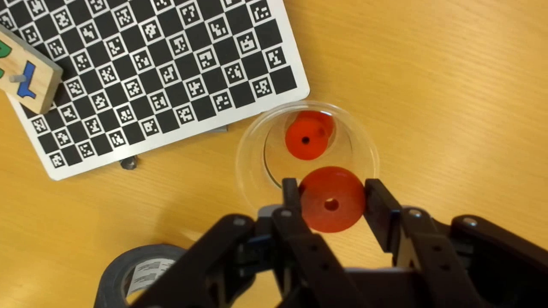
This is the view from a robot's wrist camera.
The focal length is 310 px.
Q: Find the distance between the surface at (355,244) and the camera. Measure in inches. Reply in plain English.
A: In camera coordinates, the surface at (355,244) has a depth of 13.6 inches.
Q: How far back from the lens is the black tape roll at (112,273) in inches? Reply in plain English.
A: The distance between the lens and the black tape roll at (112,273) is 12.3 inches.
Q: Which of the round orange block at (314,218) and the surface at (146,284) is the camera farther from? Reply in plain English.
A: Given the round orange block at (314,218) and the surface at (146,284), the farther one from the lens is the surface at (146,284).
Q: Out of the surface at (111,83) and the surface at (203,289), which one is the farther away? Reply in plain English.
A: When the surface at (111,83) and the surface at (203,289) are compared by camera distance, the farther is the surface at (111,83).
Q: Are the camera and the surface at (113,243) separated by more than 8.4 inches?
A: yes
